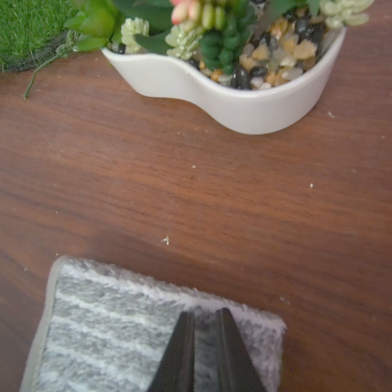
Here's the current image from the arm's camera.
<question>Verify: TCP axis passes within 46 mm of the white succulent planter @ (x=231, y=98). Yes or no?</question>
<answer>no</answer>
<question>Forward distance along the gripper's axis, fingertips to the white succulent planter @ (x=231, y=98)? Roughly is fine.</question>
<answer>2 in</answer>
